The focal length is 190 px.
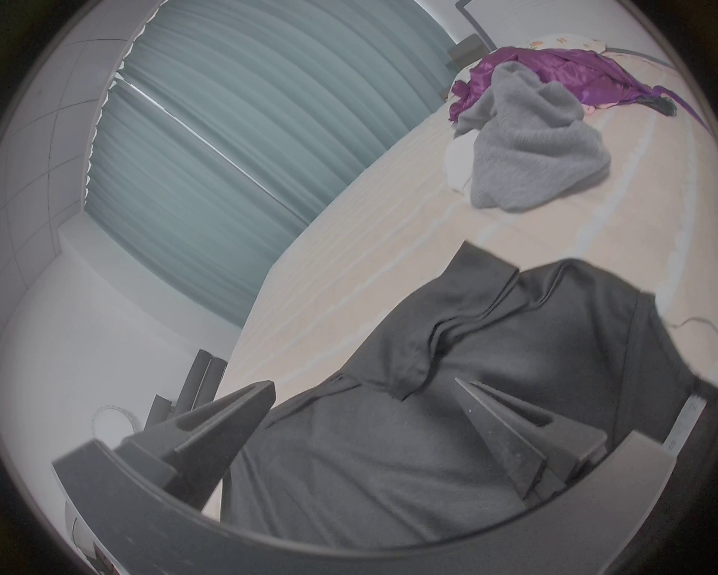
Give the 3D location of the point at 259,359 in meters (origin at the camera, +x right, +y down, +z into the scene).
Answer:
(-0.244, 0.177, 0.428)

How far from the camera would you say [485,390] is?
0.072m

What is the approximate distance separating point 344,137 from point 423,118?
55.6 cm

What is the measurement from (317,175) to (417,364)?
142.5cm

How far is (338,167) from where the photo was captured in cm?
121.1

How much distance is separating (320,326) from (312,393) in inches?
4.42

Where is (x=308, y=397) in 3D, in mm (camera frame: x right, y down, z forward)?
(-62, 136, 217)

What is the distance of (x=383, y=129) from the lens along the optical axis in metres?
1.061

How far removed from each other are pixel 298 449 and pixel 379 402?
4.82 inches

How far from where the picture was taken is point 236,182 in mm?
1188

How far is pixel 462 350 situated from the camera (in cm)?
12.8

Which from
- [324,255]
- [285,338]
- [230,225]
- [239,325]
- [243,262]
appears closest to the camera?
[285,338]

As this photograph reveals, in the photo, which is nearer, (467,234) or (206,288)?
(467,234)

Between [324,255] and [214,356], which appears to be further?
[214,356]

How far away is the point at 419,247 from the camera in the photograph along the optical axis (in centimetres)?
24.2

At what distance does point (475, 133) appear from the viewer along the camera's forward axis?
21.3cm

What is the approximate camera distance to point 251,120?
93.3 cm

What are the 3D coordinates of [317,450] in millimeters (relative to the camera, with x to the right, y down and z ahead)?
(-42, 166, 160)

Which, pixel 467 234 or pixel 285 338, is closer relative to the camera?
pixel 467 234

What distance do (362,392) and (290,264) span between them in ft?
2.411

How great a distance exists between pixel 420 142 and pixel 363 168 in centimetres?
77.9

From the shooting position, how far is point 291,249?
104.0cm

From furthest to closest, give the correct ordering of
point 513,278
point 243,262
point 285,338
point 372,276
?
point 243,262 → point 285,338 → point 372,276 → point 513,278
